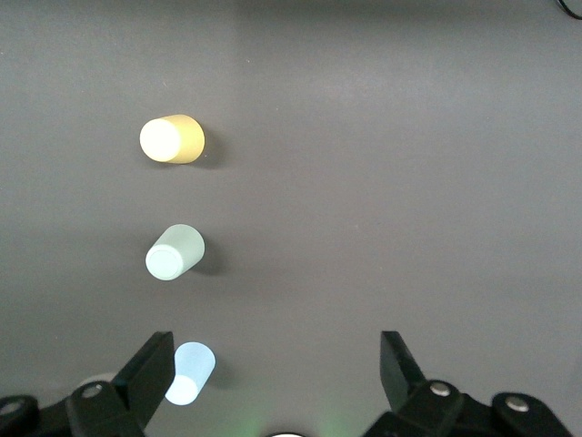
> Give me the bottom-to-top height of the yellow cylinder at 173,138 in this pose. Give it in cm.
8.4 cm.
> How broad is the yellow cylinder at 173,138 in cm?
6.7 cm.
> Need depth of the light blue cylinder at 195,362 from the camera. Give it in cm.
59.6 cm.
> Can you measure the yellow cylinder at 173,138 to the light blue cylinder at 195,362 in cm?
37.3 cm.
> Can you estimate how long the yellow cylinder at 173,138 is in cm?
9.6 cm.
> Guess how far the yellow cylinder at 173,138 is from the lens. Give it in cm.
47.1 cm.
